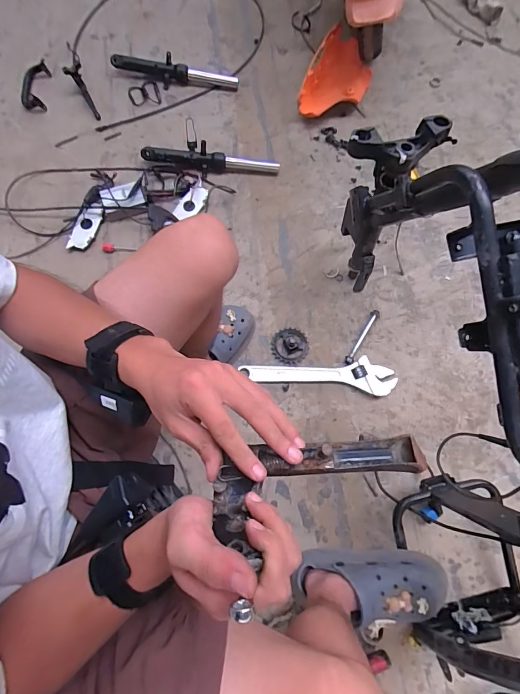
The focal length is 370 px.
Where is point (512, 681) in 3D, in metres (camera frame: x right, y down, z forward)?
(0.286, 0.378, 0.421)

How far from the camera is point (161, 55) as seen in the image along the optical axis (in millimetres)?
1101

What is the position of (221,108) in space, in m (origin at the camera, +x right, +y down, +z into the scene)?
(-0.112, -0.691, 1.080)

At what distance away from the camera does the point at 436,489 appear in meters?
0.70

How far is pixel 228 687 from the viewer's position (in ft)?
1.03

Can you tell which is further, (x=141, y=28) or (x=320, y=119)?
(x=141, y=28)

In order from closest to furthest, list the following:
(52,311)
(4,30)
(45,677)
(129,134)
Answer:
1. (45,677)
2. (52,311)
3. (129,134)
4. (4,30)

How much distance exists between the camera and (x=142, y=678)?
31.9 centimetres

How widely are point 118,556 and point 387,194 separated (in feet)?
1.66

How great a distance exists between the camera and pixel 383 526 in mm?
773

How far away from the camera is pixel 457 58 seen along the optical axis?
1146mm

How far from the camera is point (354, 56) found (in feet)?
3.47

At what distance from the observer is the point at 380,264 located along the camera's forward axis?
37.10 inches

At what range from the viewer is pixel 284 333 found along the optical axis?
0.88 meters

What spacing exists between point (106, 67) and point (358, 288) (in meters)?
1.00

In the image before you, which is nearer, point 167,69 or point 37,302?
point 37,302

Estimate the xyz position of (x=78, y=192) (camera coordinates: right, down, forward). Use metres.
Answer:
(-0.477, -0.407, 0.980)

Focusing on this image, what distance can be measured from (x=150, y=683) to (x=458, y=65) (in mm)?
1586

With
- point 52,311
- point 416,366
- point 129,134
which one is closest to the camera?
point 52,311

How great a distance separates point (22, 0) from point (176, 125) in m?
0.71

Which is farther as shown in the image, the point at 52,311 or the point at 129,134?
the point at 129,134

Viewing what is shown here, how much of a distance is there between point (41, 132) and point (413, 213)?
3.399 ft

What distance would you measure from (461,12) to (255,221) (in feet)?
3.42
